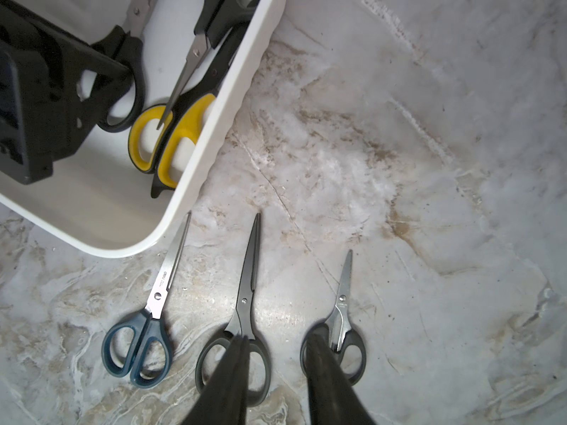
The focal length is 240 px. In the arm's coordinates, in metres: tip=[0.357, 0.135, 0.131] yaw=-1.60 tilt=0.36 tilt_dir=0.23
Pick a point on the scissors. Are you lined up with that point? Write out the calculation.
Scissors: at (239, 326)
Spot straight below the gripper: (293, 256)
Gap right in the image: about -0.048 m
Gap up in the image: about -0.064 m
Image right, in the arm's axes = (cos(yaw), sin(yaw)) = (cos(-1.60), sin(-1.60)) = (-0.029, -1.000)
Image up, in the arm's axes = (-sin(yaw), cos(yaw)) = (1.000, -0.029)
Move = gap right * image right + gap up * image up = -0.048 * (-0.029, -1.000) + (-0.064) * (1.000, -0.029) = (-0.063, 0.050) m
New position = tip + move = (0.357, 0.135) + (-0.063, 0.050) = (0.294, 0.185) m
Distance to move = sqrt((-0.063)^2 + 0.050^2) = 0.080 m
Lined up (within 0.02 m)? 0.080 >= 0.02, so no
